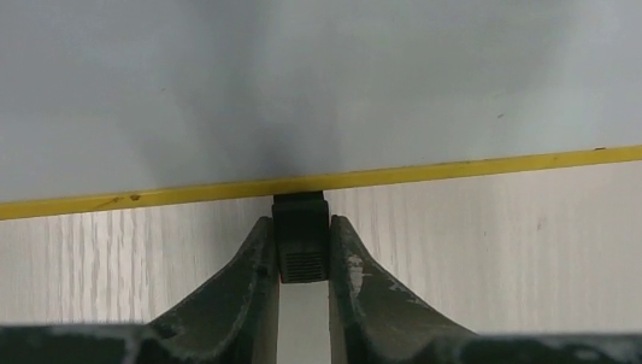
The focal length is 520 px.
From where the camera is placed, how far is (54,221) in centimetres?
14.4

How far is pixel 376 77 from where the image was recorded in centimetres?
10.1

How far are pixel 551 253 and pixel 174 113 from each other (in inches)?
4.96

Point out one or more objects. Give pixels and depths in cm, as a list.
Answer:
- small black clip (300, 218): 12.8 cm

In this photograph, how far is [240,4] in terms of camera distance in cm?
8.2

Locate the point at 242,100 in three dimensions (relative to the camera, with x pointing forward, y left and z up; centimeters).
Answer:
(10.2, 1.6, 1.6)

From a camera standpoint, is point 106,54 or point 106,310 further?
point 106,310

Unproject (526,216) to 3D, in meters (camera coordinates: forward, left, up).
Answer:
(0.165, -0.065, -0.011)

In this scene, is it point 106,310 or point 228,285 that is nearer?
point 228,285

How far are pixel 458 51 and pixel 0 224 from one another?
0.420 feet

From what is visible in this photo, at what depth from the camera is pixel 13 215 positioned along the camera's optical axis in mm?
124

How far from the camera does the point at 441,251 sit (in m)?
0.161

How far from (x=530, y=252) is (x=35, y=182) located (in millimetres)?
142

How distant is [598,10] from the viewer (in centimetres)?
9.4

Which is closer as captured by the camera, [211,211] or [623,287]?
[211,211]

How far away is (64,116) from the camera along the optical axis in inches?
3.90

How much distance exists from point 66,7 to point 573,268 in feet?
0.523

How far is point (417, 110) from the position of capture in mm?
112
